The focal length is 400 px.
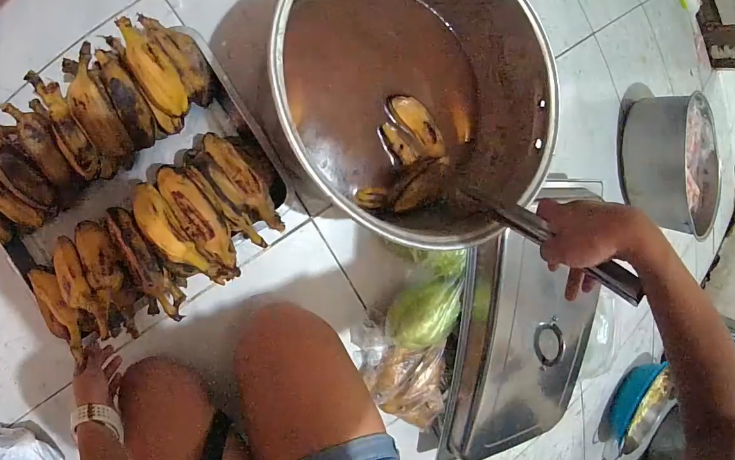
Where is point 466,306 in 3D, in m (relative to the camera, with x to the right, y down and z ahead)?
(0.152, 0.110, 0.576)

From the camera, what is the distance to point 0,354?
1.272ft

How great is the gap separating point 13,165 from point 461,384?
702 millimetres

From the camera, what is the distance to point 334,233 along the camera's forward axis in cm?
56.5

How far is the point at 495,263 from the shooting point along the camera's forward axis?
21.41 inches

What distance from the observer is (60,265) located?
13.31 inches

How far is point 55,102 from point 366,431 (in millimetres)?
493

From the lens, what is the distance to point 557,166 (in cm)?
72.0

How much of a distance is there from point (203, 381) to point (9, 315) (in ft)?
1.094

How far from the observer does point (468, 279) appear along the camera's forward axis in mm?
568

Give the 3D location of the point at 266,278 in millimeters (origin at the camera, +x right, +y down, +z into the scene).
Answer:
(-140, 68, 535)

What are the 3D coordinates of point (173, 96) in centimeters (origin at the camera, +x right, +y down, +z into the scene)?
(-19.2, -14.2, 35.4)

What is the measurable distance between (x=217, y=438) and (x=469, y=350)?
0.392m

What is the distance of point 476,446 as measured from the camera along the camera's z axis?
0.608 metres

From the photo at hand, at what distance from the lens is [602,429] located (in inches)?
39.08

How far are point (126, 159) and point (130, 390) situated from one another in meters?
0.293

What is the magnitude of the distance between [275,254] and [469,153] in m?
0.308

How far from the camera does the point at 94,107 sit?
320 mm
